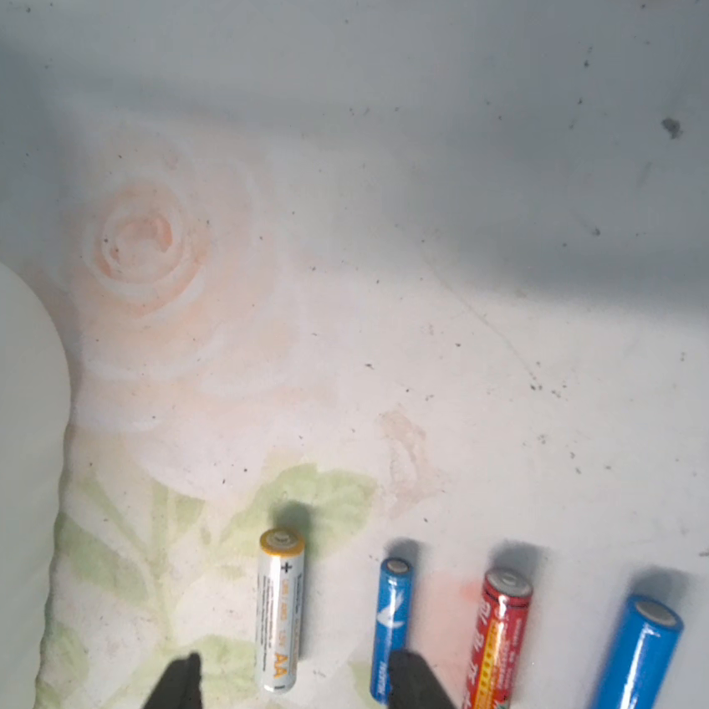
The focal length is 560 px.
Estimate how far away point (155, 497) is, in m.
0.19
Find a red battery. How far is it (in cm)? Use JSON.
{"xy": [504, 605], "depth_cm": 16.1}
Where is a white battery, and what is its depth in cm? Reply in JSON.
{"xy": [282, 567], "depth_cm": 17.2}
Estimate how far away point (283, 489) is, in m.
0.18
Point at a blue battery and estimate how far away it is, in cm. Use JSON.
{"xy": [650, 626], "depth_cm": 15.3}
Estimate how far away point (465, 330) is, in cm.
15.8
